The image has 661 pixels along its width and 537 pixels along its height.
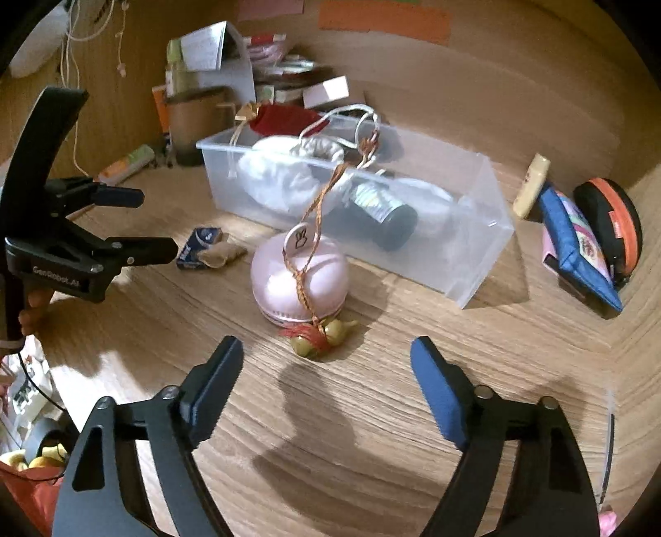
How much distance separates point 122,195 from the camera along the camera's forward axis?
17.2 centimetres

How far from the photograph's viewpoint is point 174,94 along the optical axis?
10.74 inches

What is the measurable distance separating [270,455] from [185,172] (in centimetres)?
36.2

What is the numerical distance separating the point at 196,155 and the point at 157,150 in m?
0.136

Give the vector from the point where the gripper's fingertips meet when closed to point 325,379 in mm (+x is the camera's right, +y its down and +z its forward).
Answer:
(-2, 22, 5)

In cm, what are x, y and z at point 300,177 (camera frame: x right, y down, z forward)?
(-1.8, -6.9, 17.2)

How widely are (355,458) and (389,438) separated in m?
0.021

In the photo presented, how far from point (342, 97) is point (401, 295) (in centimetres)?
27.7

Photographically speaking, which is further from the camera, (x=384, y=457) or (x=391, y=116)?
(x=391, y=116)

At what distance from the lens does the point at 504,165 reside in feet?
0.967

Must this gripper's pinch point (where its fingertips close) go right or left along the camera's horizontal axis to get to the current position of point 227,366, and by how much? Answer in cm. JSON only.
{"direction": "left", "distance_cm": 3.9}

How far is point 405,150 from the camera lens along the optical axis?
0.260 meters

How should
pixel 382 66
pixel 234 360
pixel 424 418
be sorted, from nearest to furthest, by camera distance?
pixel 234 360 → pixel 424 418 → pixel 382 66

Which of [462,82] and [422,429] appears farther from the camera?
[462,82]

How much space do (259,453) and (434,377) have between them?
9.2 cm

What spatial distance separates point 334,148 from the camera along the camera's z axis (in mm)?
197

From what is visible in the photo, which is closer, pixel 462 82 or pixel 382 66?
pixel 462 82

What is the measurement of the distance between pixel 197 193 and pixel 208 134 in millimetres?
105

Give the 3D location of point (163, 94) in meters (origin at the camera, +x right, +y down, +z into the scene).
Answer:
(-0.299, -0.331, 0.307)

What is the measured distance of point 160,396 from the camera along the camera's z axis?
0.062m

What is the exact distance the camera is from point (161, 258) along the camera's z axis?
142mm

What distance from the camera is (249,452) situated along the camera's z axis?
0.101m

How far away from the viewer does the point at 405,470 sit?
9.8 cm

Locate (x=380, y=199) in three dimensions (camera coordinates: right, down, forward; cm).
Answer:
(3.4, -4.8, 15.4)

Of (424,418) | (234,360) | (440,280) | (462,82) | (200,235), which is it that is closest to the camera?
(234,360)

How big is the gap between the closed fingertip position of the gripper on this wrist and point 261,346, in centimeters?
4.4

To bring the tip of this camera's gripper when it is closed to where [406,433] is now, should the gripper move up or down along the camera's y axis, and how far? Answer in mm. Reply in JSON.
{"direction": "down", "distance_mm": 49}
